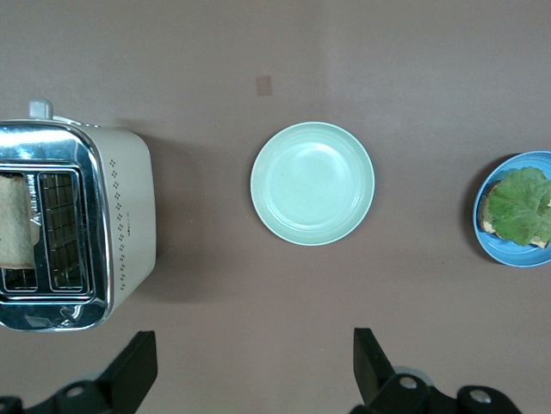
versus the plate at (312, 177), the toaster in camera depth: closer
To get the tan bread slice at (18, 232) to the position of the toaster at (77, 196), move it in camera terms 7.0 centimeters right, 4.1 centimeters up and 0.4 centimeters back.
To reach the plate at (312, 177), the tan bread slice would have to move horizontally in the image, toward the right.
